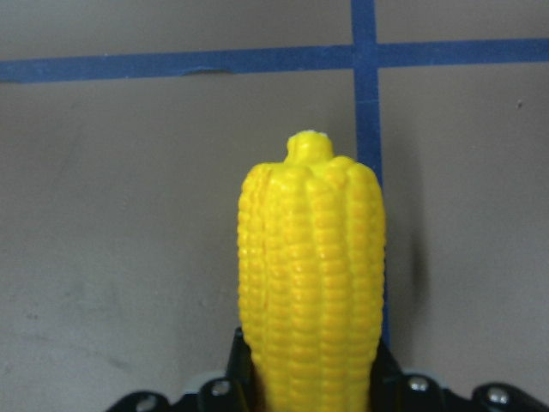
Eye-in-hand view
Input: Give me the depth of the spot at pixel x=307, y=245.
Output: roughly 4.5in
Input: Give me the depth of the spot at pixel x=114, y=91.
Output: roughly 6.4in
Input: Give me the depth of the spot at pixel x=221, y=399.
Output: roughly 4.2in
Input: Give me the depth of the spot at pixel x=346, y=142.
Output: roughly 6.4in
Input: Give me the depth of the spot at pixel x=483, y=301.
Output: roughly 6.4in
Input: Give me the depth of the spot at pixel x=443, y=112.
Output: roughly 6.3in
